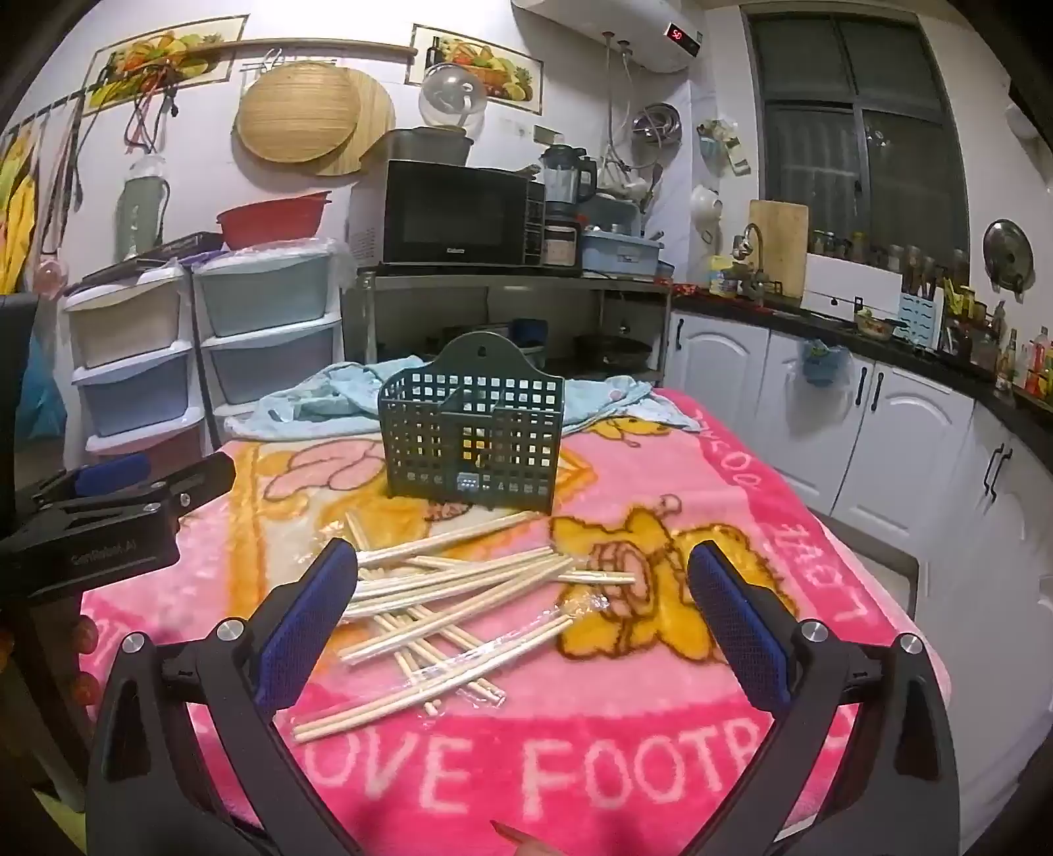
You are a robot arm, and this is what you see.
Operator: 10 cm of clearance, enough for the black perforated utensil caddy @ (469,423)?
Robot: No
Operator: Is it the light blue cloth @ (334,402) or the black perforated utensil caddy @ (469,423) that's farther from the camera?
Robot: The light blue cloth
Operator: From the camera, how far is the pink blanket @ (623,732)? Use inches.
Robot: 7.1 in
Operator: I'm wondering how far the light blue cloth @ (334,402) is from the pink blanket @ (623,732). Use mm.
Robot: 572 mm
